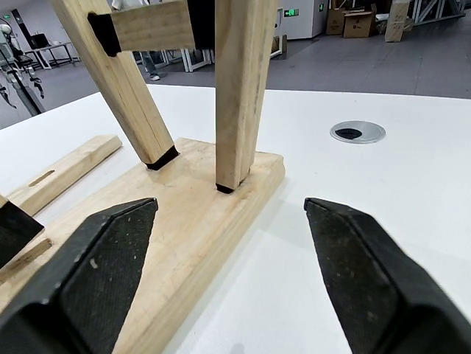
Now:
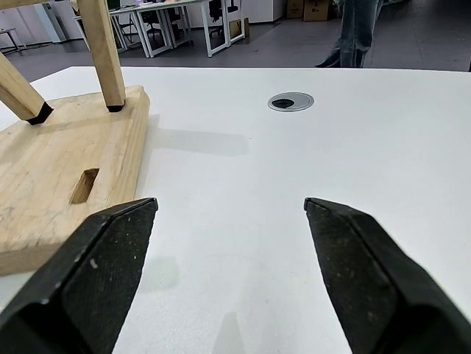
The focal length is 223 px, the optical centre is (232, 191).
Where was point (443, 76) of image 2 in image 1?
out of view
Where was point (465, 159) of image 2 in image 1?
out of view
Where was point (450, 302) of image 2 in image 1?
on the gripper
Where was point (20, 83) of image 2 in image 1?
moved
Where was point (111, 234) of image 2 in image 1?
on the gripper
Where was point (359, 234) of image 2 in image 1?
on the gripper
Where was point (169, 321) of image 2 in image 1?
out of view
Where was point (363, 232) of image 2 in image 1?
on the gripper
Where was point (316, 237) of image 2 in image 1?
on the gripper
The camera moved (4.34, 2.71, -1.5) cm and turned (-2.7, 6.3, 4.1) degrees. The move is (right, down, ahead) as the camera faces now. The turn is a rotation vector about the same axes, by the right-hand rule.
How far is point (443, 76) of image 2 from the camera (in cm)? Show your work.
Match in image 1: out of view, so can't triangulate
Estimated depth: about 34.2 cm
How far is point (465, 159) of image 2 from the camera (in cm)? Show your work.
Match in image 1: out of view, so can't triangulate
Estimated depth: about 21.9 cm
